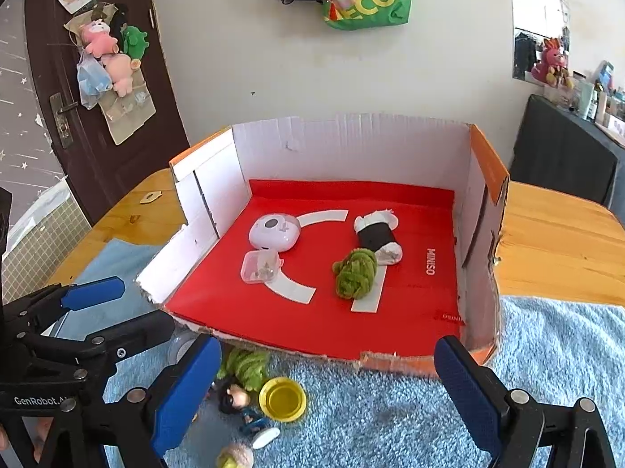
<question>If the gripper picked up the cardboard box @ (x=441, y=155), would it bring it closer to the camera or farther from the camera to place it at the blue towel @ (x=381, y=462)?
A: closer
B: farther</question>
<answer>A: closer</answer>
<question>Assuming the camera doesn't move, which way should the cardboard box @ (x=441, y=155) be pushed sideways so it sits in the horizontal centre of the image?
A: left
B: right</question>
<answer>A: left</answer>
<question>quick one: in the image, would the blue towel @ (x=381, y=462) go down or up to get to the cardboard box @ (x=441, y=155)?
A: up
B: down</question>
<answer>A: up</answer>
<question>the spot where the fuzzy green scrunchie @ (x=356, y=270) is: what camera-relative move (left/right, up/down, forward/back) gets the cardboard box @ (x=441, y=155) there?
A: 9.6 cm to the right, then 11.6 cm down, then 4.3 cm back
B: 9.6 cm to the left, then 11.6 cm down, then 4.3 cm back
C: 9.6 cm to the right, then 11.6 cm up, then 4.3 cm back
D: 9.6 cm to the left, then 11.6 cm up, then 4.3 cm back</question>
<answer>B: 9.6 cm to the left, then 11.6 cm down, then 4.3 cm back</answer>
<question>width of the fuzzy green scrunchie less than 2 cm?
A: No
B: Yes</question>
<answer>A: No</answer>
